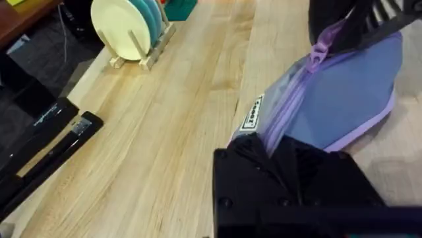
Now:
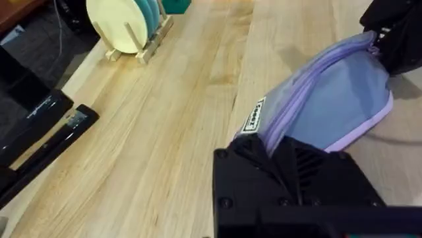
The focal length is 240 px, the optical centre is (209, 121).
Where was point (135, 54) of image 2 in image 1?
[139, 61]
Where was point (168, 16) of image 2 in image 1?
[170, 23]
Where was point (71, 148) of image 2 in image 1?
[76, 154]
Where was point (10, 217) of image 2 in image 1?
[17, 223]
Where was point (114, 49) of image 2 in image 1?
[118, 57]
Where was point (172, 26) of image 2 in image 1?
[174, 32]
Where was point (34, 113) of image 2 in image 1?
[41, 120]
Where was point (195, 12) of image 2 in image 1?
[197, 19]
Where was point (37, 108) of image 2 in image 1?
[43, 116]
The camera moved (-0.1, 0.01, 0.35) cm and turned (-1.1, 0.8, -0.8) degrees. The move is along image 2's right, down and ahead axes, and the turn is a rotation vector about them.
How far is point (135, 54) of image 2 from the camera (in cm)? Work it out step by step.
Same point in image 1: (139, 61)
Lens distortion: small
Corrected for the turn = (139, 61) rotated by (1.1, -0.8, 0.8) degrees = (136, 55)
Shift in x = 136 - 135 = 1 px, too small to triangulate
Depth by eye ≈ 44.8 cm
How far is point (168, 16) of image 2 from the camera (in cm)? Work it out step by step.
Same point in image 1: (170, 23)
Lens distortion: small
Corrected for the turn = (170, 23) rotated by (1.1, -0.8, 0.8) degrees = (168, 17)
Shift in y = 17 - 16 = 1 px, too small to triangulate
Depth by eye ≈ 47.5 cm
